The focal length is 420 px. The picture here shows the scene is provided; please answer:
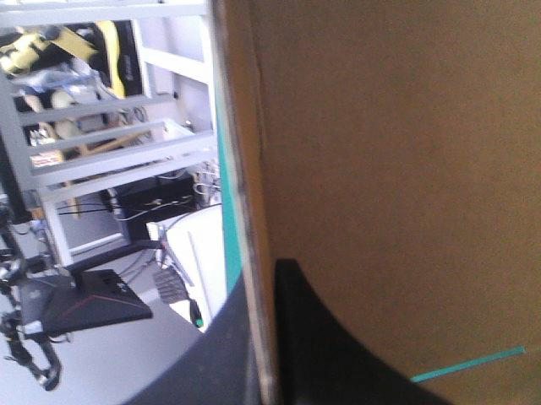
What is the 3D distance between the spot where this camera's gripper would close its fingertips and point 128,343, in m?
2.424

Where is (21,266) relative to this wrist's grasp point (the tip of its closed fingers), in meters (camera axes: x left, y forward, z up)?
(0.909, 1.442, -0.282)

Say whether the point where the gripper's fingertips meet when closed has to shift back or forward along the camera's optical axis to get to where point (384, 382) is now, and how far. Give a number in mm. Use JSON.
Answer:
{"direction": "back", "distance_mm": 58}

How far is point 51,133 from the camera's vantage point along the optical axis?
256.3cm

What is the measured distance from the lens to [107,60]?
2151 millimetres

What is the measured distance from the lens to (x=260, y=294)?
95 mm

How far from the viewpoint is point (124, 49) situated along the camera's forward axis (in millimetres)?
2096

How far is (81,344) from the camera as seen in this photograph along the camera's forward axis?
7.073 ft

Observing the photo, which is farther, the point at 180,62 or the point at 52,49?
the point at 52,49

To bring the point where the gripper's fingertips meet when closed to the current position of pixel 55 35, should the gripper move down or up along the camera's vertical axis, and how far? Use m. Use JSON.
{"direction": "up", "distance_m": 0.748}

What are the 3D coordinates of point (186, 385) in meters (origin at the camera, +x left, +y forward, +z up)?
(0.012, 0.063, -0.031)

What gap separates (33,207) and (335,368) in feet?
5.329

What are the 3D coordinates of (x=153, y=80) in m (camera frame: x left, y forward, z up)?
(0.564, 2.085, 0.505)

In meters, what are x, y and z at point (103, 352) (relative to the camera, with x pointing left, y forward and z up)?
(0.852, 2.202, -0.893)

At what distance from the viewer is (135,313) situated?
1.282 metres

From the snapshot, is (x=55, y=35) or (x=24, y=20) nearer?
(x=24, y=20)

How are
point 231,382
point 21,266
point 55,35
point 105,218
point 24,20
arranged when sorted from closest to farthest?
point 231,382
point 24,20
point 21,266
point 55,35
point 105,218

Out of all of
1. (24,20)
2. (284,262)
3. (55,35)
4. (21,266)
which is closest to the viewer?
(284,262)

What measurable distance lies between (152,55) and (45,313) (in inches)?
47.20

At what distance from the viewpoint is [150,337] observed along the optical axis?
2323mm

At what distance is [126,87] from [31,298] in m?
1.210

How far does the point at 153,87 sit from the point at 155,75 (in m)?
0.061

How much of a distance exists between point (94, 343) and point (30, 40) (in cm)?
157.8

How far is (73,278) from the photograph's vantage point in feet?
4.614

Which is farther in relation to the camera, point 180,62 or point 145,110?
point 145,110

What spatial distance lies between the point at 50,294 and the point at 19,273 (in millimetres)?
334

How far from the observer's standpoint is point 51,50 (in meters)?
2.170
